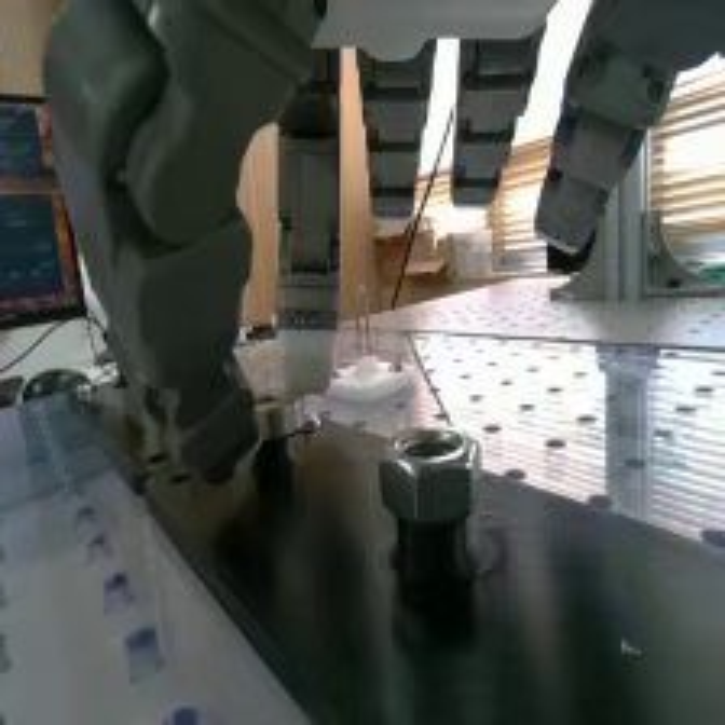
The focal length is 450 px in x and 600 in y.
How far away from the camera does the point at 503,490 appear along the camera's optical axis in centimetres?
11.2

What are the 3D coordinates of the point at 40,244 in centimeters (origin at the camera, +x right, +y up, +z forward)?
(-62.0, 16.7, 83.4)

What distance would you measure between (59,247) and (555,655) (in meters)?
1.021

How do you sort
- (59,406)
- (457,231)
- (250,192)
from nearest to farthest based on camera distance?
(59,406), (250,192), (457,231)

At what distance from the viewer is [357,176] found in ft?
11.164

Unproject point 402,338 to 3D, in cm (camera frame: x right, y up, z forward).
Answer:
(3.0, 1.4, 36.6)

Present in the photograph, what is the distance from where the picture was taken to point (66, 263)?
854 millimetres

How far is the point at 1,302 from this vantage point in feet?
2.623

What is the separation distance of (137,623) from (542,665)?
83 mm

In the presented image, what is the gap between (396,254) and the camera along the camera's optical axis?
11.440 ft

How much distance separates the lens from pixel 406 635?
7.3 cm

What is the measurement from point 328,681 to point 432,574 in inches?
1.00

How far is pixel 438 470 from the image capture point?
0.081 m

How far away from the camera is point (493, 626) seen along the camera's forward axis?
0.073 m

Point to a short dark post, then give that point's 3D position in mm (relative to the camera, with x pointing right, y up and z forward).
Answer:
(273, 474), at (-29, -27, 138)

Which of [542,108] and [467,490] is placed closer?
[467,490]

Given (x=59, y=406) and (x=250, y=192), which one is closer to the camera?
(x=59, y=406)

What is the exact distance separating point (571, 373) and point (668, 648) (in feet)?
0.540
